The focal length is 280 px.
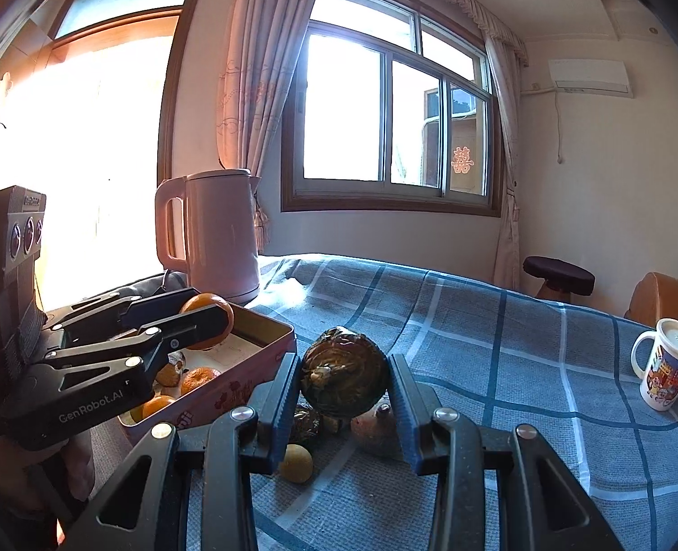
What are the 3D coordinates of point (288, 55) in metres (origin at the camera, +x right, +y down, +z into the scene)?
(-0.210, -0.918, 0.867)

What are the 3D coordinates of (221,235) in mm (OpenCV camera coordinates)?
(-192, -66, 422)

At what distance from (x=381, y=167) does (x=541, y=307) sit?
4.300 ft

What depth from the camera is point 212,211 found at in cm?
40.5

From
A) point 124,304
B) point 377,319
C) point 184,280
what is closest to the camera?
point 124,304

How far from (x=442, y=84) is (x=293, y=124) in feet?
3.926

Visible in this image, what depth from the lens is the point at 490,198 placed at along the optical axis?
1980 mm

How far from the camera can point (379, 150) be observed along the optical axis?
1445 millimetres

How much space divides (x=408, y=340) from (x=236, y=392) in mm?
217

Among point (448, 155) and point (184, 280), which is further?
point (448, 155)

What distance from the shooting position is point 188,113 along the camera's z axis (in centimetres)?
86.8

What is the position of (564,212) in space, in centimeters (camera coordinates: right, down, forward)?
(187.8, -55.7, 169.6)

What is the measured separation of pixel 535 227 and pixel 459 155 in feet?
3.150

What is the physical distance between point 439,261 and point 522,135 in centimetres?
153.6

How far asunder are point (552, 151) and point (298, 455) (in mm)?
2667

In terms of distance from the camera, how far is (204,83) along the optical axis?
843 millimetres

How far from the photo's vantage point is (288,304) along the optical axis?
0.432m

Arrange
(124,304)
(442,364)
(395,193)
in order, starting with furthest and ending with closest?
(395,193) → (442,364) → (124,304)

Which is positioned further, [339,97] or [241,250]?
[339,97]

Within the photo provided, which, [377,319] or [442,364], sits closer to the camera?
[442,364]

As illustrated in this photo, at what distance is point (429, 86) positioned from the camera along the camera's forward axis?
4.884 feet

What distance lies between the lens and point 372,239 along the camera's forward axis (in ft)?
4.846

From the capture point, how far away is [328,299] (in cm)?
43.9
